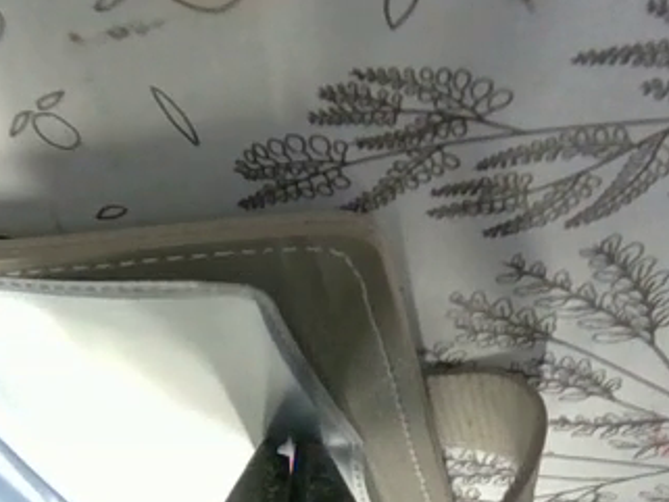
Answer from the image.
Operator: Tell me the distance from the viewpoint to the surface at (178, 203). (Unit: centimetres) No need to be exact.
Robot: about 11 cm
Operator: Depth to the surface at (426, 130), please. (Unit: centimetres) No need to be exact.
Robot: about 10 cm
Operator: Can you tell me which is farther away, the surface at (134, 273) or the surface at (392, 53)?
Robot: the surface at (134, 273)
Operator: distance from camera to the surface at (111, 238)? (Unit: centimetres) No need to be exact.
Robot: about 11 cm
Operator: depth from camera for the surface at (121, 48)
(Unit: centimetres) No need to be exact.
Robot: about 9 cm
